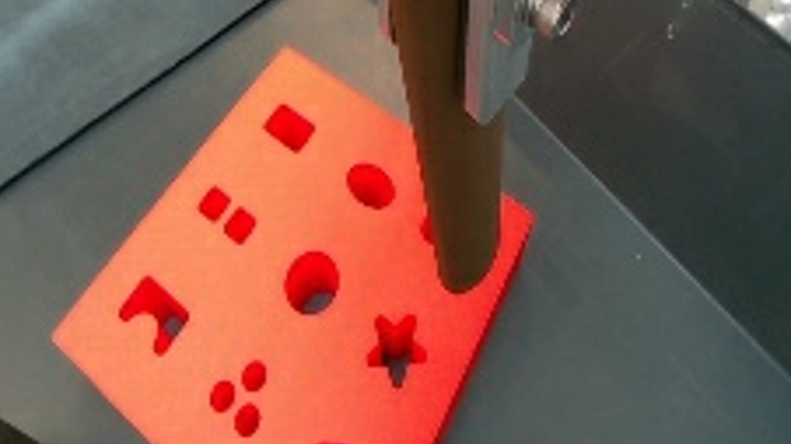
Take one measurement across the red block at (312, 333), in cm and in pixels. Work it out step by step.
Physical size ≈ 22.6 cm
Edges: (149, 217), (442, 426)
Size in the image = √((442 − 149)² + (426 − 217)²) = 360 px
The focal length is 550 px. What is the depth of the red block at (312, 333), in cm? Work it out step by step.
Distance = focal length × physical size / size in the image = 550 × 22.6 / 360 = 34.5 cm
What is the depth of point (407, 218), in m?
0.384
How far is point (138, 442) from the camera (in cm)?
35.9
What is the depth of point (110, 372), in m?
0.330
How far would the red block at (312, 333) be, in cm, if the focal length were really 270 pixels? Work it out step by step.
Distance = focal length × physical size / size in the image = 270 × 22.6 / 360 = 16.9 cm
